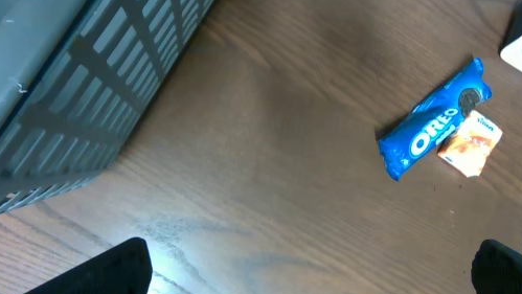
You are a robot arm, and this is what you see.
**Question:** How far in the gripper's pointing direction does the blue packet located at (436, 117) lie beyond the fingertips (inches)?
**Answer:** The axial distance from the jaws to the blue packet located at (436, 117) is 12.2 in.

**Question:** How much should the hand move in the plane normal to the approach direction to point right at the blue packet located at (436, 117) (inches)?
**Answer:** Aligning the claw with the blue packet located at (436, 117) in gripper coordinates takes 6.1 in to the right and 3.4 in down.

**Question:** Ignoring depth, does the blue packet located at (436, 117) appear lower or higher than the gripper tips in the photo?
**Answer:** The blue packet located at (436, 117) is higher in the photo.

